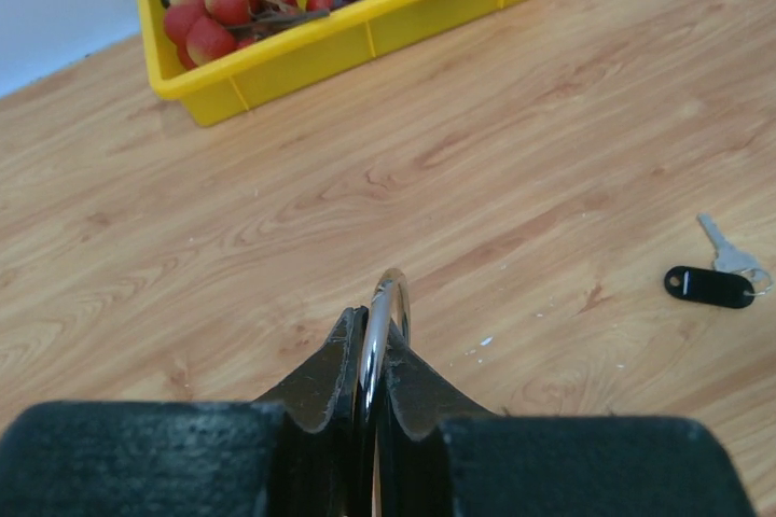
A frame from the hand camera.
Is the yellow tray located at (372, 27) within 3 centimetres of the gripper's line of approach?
no
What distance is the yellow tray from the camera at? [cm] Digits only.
39.6
